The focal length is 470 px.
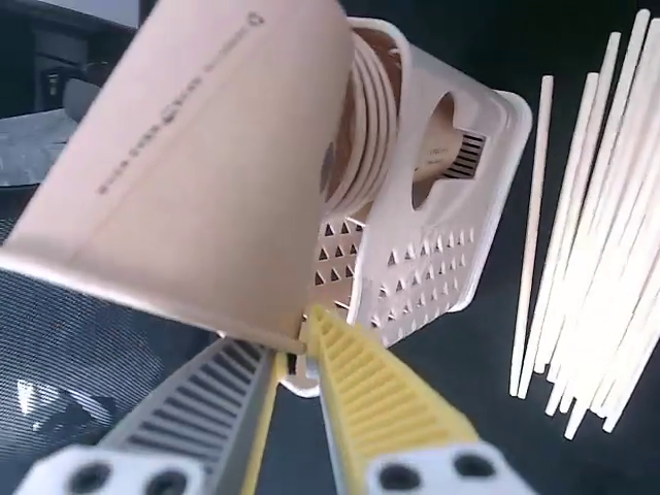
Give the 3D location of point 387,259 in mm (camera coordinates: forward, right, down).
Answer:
(196, 29, 7)

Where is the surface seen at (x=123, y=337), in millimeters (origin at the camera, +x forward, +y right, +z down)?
(640, -266, 130)

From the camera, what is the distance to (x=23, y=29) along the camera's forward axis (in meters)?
1.181

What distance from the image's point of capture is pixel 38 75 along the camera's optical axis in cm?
124.2

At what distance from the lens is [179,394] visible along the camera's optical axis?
9.2 cm

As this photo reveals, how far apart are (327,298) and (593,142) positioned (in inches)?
6.68

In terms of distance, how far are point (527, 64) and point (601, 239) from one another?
110mm

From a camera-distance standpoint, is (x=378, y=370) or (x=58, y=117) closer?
(x=378, y=370)

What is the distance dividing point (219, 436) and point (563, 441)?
0.270 meters

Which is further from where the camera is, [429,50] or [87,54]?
[87,54]

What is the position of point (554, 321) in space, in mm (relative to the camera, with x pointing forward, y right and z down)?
(276, 138, 46)

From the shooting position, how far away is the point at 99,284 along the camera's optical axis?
0.087m

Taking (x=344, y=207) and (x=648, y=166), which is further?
(x=648, y=166)

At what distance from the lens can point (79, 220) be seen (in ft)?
0.287

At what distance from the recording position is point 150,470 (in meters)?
0.070

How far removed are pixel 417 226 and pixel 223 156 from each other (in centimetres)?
12.9

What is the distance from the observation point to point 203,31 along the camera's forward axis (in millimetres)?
101

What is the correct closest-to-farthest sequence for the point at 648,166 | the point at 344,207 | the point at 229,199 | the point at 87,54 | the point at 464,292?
the point at 229,199, the point at 344,207, the point at 648,166, the point at 464,292, the point at 87,54

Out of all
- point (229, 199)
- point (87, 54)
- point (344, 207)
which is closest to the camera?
point (229, 199)

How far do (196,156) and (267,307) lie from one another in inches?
1.57

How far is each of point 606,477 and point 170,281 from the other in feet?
0.957

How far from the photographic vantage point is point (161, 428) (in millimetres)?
83

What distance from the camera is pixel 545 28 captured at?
0.882 ft
